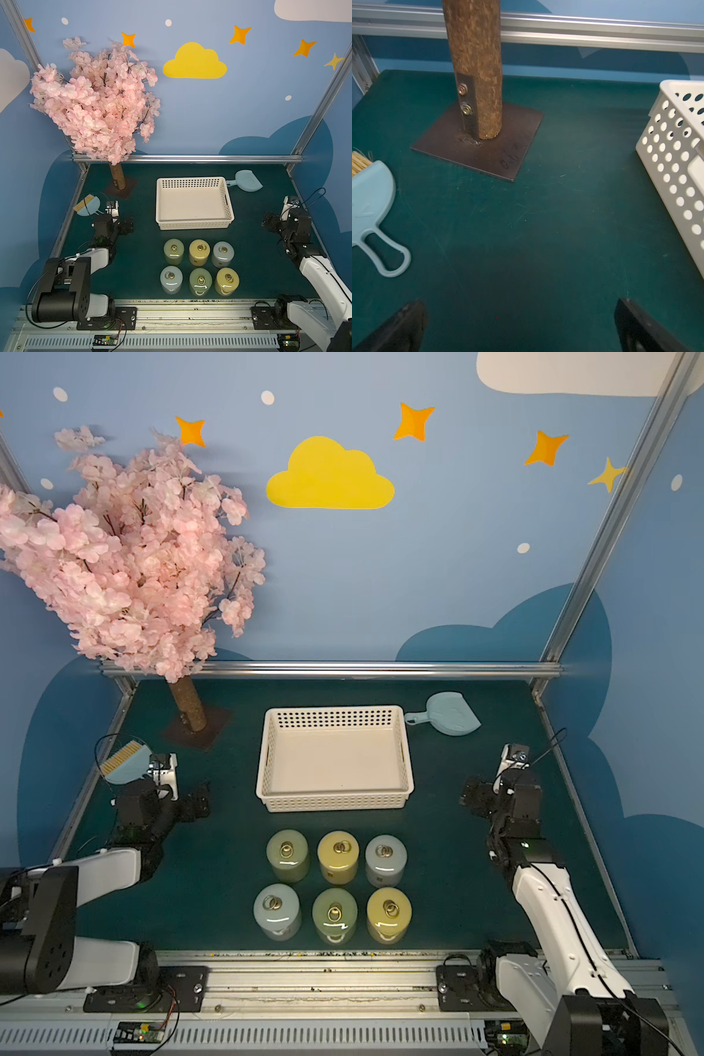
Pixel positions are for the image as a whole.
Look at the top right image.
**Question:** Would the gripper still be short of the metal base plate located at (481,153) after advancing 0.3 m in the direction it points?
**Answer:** nope

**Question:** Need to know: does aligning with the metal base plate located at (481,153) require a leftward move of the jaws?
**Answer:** yep

